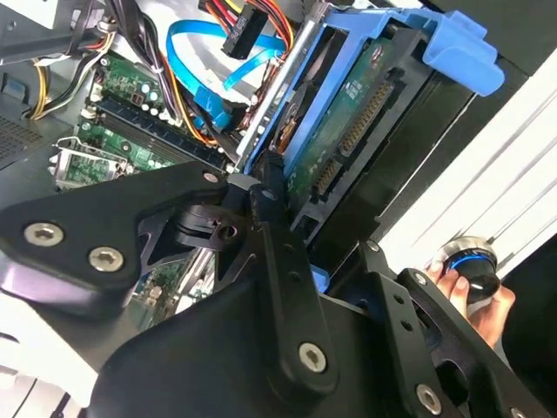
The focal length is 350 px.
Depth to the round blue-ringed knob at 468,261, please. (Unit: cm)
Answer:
40.5
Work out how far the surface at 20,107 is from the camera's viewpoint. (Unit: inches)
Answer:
13.6
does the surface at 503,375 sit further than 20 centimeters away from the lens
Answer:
No
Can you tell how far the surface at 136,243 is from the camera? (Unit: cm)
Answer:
7.2
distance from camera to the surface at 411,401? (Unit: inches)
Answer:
2.5
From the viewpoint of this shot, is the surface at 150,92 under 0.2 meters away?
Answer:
No
